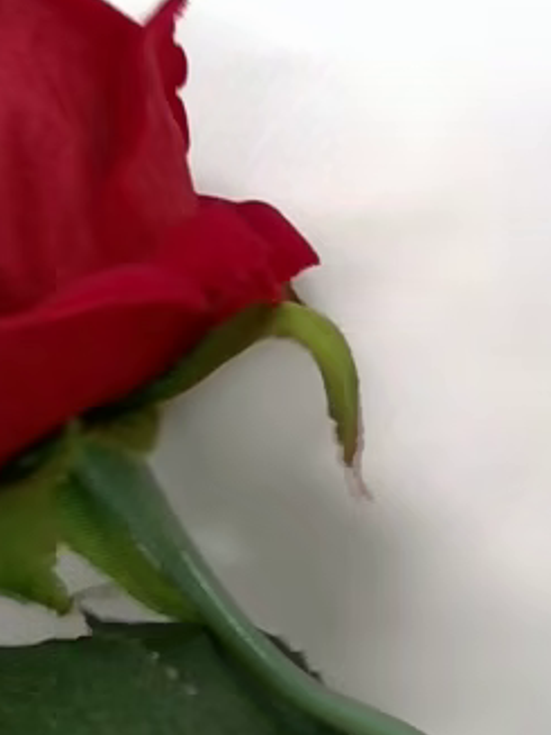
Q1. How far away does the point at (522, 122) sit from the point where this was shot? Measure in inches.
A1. 6 in

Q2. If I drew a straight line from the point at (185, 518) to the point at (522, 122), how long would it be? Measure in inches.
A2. 3 in

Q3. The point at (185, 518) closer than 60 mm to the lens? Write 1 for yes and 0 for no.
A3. 0

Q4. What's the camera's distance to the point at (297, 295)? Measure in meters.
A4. 0.14 m

